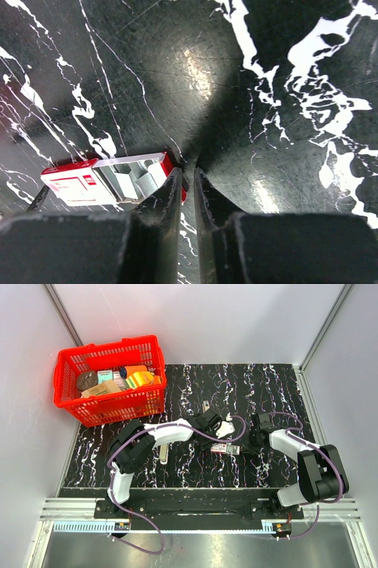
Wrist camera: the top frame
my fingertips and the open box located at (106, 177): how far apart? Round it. 7 centimetres
